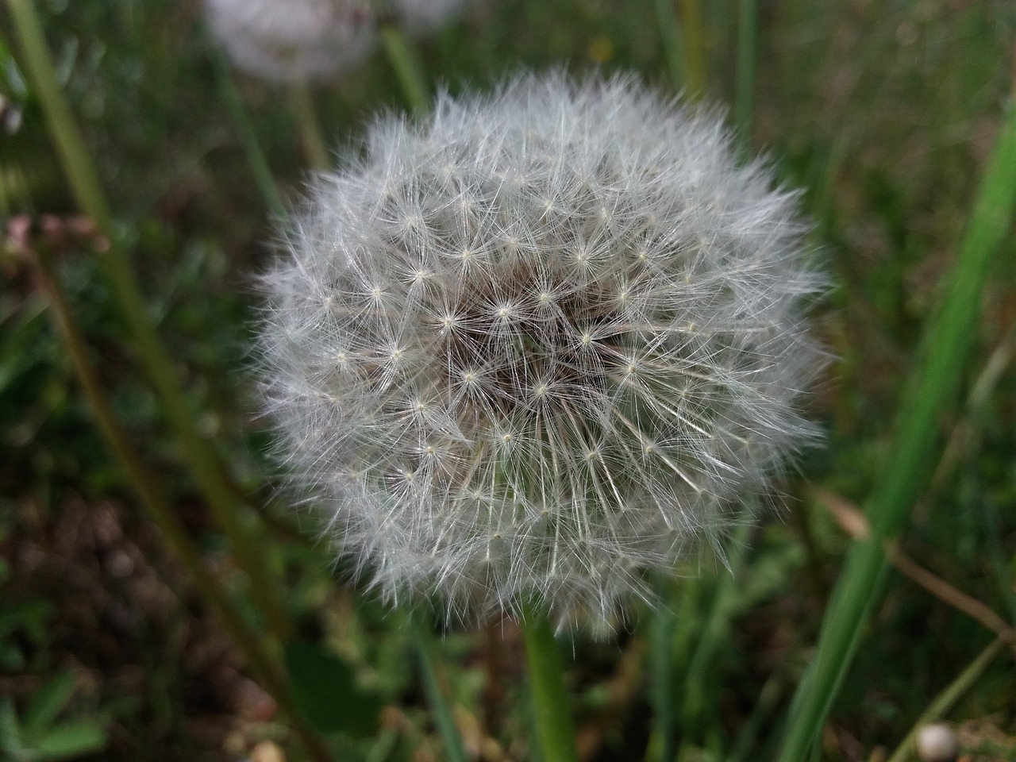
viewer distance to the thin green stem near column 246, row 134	13.0 cm
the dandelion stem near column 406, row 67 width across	0.3 cm
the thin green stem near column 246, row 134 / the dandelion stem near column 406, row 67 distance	2.4 cm
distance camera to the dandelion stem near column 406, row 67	13.9 cm
